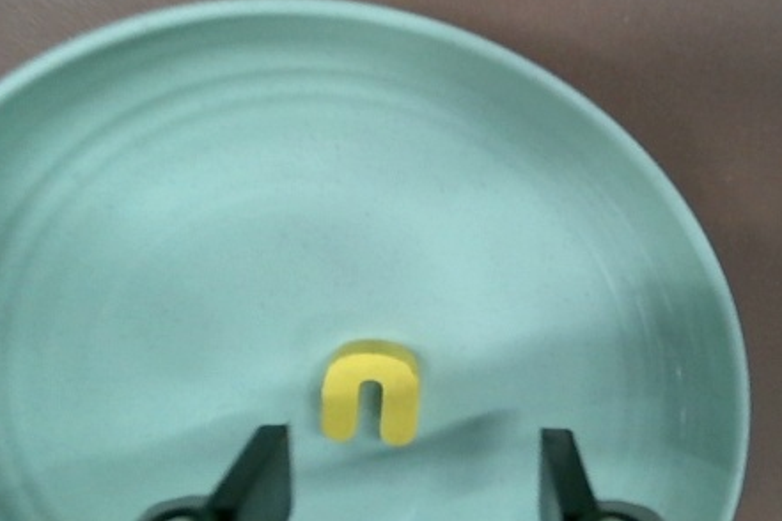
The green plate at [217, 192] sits 80 mm from the gripper's fingertips.
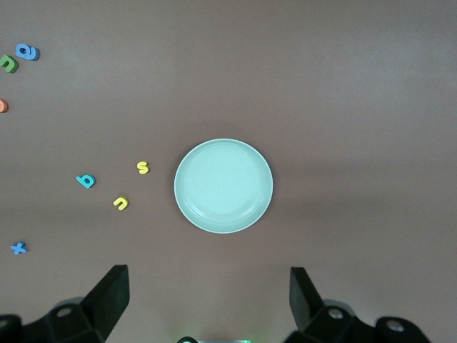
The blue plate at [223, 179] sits 413 mm from the gripper's fingertips.
